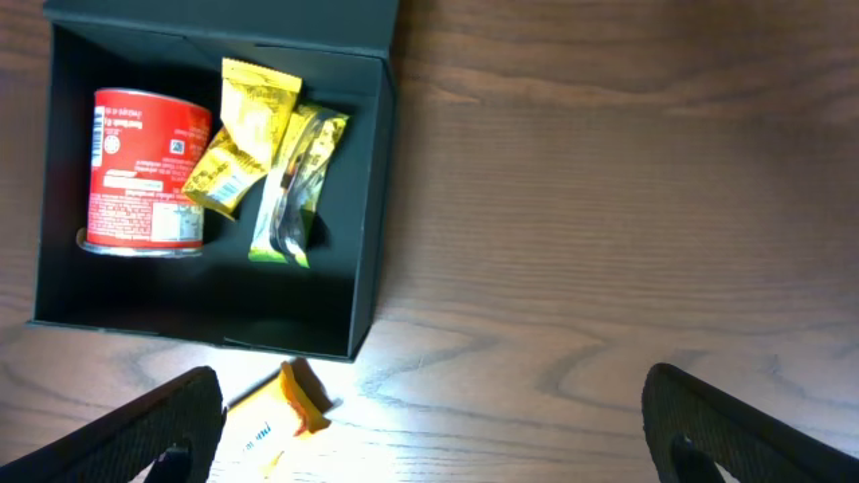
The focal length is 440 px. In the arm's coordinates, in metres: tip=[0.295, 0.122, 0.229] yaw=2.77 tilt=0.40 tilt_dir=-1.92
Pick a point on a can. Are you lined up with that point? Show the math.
Can: at (150, 126)
Where the gripper would land: (429, 277)
Gap right in the image ≈ -0.170 m
Gap up in the image ≈ 0.098 m
Image right, in the arm's axes = (cos(yaw), sin(yaw)) = (cos(2.77), sin(2.77)) = (-0.932, 0.363)
Image up, in the arm's axes = (-sin(yaw), cos(yaw)) = (-0.363, -0.932)
Move = gap right × image right + gap up × image up = -0.170 × (-0.932, 0.363) + 0.098 × (-0.363, -0.932) = (0.123, -0.153) m
Target = tip + move = (0.295, 0.122) + (0.123, -0.153) = (0.418, -0.031) m
Length of the move = √(0.123² + (-0.153)²) = 0.196 m
Lined up (within 0.02 m)? 0.196 ≥ 0.02, so no
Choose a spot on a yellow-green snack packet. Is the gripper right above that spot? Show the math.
Yellow-green snack packet: at (317, 122)
Where the gripper would land: (429, 277)
Gap right in the image ≈ -0.077 m
Gap up in the image ≈ 0.109 m
Image right, in the arm's axes = (cos(yaw), sin(yaw)) = (cos(2.77), sin(2.77)) = (-0.932, 0.363)
Image up, in the arm's axes = (-sin(yaw), cos(yaw)) = (-0.363, -0.932)
Move = gap right × image right + gap up × image up = -0.077 × (-0.932, 0.363) + 0.109 × (-0.363, -0.932) = (0.032, -0.130) m
Target = tip + move = (0.295, 0.122) + (0.032, -0.130) = (0.327, -0.008) m
Length of the move = √(0.032² + (-0.130)²) = 0.134 m
Lined up (within 0.02 m)? 0.134 ≥ 0.02, so no
